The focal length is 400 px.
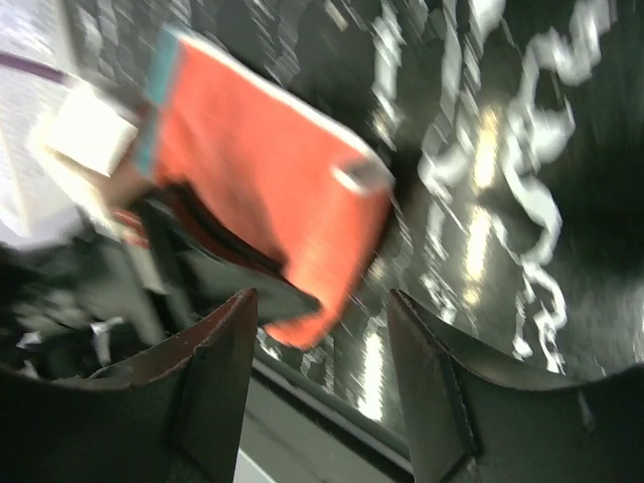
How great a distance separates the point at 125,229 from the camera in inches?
7.92

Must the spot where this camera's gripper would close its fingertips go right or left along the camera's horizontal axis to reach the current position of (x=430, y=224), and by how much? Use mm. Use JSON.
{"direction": "right", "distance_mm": 56}

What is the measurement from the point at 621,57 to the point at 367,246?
0.442ft

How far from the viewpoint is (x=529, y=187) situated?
16.6 cm

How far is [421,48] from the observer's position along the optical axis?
18.2cm

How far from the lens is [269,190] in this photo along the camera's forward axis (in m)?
0.262

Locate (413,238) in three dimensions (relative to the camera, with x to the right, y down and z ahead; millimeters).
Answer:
(47, -4, 215)

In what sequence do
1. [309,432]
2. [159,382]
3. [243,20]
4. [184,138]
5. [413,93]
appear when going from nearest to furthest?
[159,382] → [413,93] → [243,20] → [184,138] → [309,432]

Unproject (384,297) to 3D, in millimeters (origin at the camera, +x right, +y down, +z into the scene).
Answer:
(36, 31, 241)

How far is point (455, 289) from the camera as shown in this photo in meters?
0.205

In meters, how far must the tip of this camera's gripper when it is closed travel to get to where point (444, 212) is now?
0.085

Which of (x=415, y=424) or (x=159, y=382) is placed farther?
(x=415, y=424)

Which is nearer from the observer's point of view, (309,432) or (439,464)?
(439,464)

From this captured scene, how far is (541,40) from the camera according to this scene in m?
0.149

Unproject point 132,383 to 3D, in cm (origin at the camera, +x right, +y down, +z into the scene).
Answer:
(-3.1, 2.2, 6.2)

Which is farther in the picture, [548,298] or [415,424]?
[548,298]

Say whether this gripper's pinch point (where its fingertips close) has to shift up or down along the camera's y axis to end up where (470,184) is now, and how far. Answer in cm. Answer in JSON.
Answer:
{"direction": "up", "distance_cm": 4.8}

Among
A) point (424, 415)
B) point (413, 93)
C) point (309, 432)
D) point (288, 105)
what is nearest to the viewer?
point (424, 415)

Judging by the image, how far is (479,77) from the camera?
168 mm

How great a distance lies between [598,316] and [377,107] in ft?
0.461

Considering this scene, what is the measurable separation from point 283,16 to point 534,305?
21.1cm

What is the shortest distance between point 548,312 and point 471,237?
47mm

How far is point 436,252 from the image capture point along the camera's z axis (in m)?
0.207

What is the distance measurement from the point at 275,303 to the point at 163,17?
0.847 ft

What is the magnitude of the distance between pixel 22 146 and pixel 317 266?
1.401ft

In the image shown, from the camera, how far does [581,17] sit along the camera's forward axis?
0.139 metres

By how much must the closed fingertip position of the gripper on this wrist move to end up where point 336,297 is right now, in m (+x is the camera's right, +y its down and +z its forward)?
(0.008, 0.013, 0.095)
